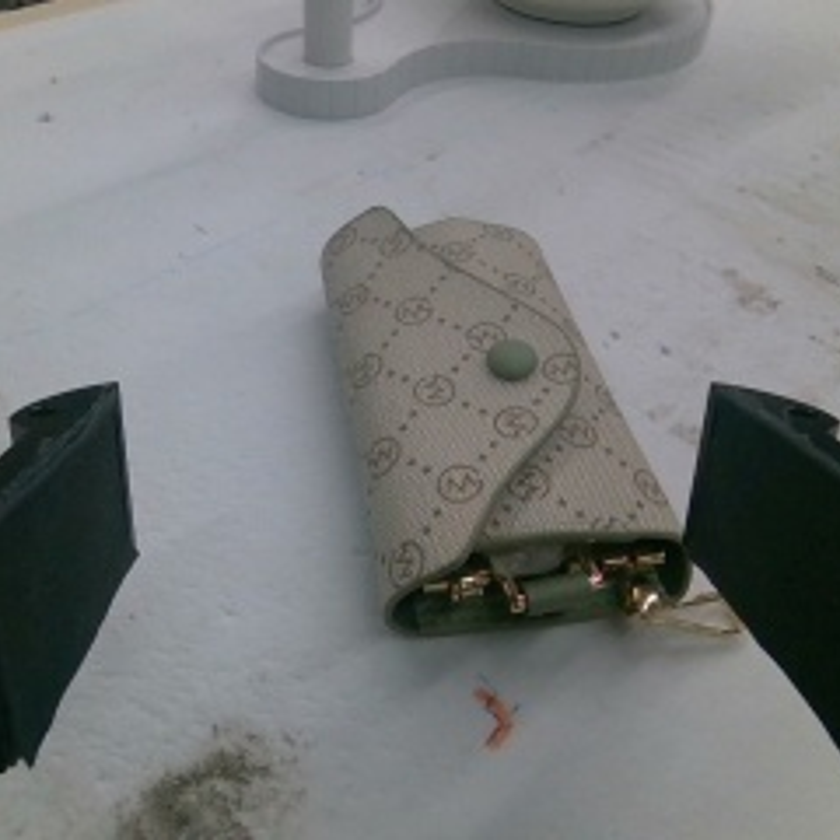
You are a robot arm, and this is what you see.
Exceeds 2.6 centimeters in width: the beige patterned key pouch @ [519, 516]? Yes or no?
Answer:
Yes
